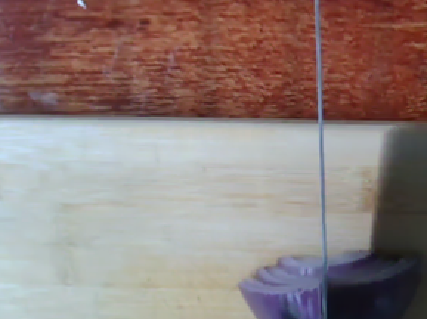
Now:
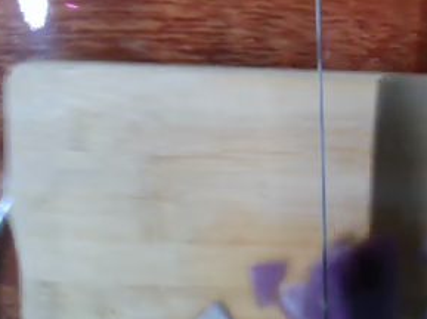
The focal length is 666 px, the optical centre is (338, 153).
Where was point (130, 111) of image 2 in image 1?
[39, 164]
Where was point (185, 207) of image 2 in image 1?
[95, 252]
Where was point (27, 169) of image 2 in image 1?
out of view
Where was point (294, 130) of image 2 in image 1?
[191, 178]
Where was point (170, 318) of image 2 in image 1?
out of view
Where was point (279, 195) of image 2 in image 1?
[182, 240]
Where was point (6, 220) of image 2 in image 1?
out of view
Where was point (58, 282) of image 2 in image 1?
out of view
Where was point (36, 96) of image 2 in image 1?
out of view
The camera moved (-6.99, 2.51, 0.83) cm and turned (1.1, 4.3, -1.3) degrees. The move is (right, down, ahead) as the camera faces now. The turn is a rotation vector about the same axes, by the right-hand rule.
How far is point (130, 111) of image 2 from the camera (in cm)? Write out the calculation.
Same point in image 1: (39, 164)
Lens distortion: small
Without the rotation = (39, 164) rotated by (-1.1, -4.3, 1.3) degrees = (-24, 170)
Disparity in x = -24 - 130 = -154 px
Pixels from centre = -24 - 338 = -362 px
Depth = (focal length * move right - pixels from centre * move ahead) / disparity = (666 * (-6.99) - (-362) * 0.83) / (-154) = (-4655.34 - (-300.46)) / (-154) = -4354.88 / (-154) = 28.3 cm
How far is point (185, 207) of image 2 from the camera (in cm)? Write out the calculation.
Same point in image 1: (95, 252)
Lens distortion: small
Without the rotation = (95, 252) rotated by (-1.1, -4.3, 1.3) degrees = (33, 262)
Disparity in x = 33 - 185 = -152 px
Pixels from centre = 33 - 338 = -305 px
Depth = (focal length * move right - pixels from centre * move ahead) / disparity = (666 * (-6.99) - (-305) * 0.83) / (-152) = (-4655.34 - (-253.15)) / (-152) = -4402.19 / (-152) = 29.0 cm
